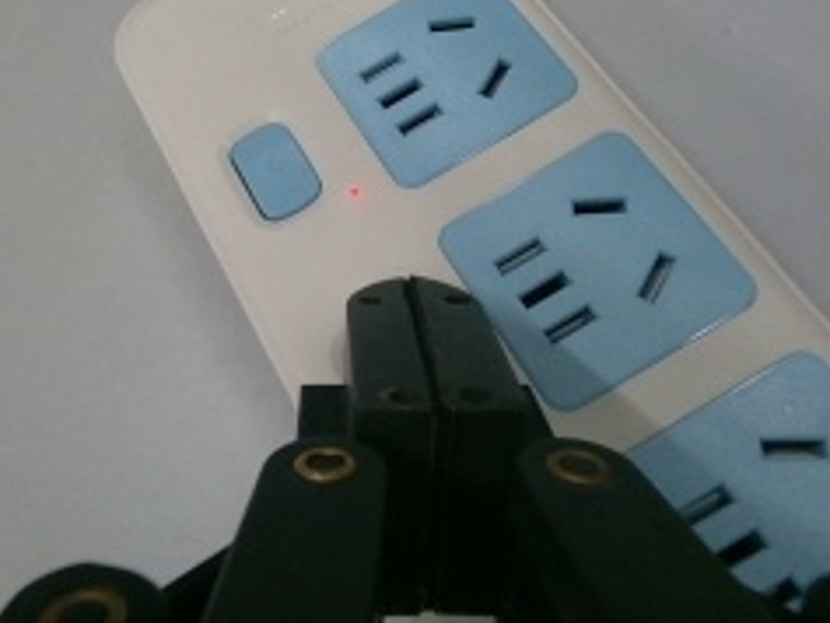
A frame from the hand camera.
The breadth of the blue switch located at [274, 173] is about 1.1 centimeters.
The z-distance from the camera to the small red light located at [355, 190] is 12.4 centimeters.
The estimated distance from the blue switch located at [274, 173] to the strip located at [499, 162] is 3.7 centimeters.
